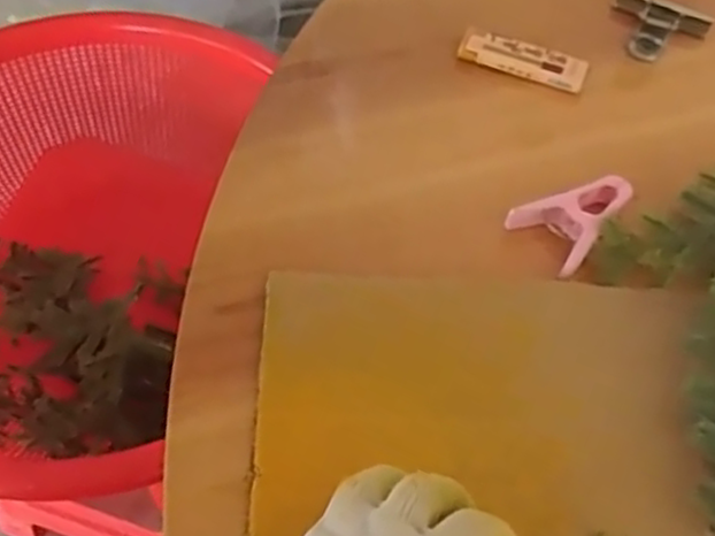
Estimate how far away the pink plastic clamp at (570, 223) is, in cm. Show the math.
Endpoints: (632, 193), (558, 276)
Real span ≈ 6.0 cm
Apparent span = √((632 - 558)² + (276 - 193)²) = 111 px
Focal length ≈ 790 px
Distance = focal length × real span / apparent span = 790 × 6.0 / 111 = 42.7 cm
